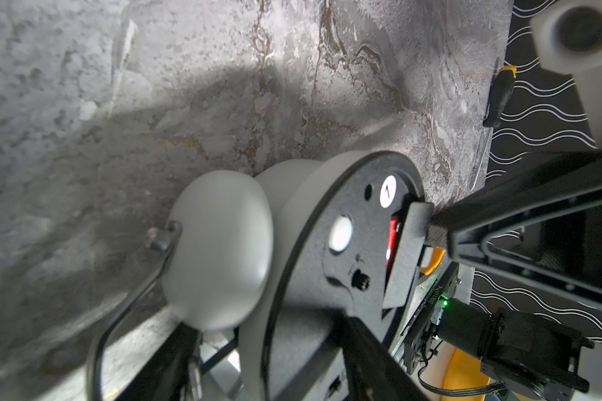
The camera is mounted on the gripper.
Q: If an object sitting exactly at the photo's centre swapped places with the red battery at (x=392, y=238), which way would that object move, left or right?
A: right
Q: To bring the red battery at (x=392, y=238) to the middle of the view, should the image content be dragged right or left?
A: left
